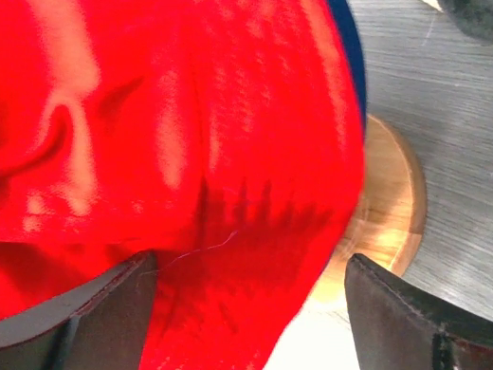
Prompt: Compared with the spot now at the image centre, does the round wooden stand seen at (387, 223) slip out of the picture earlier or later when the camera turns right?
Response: Later.

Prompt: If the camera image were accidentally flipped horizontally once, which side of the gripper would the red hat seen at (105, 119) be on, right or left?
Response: Right.

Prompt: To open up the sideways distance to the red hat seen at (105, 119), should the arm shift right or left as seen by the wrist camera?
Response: Right.

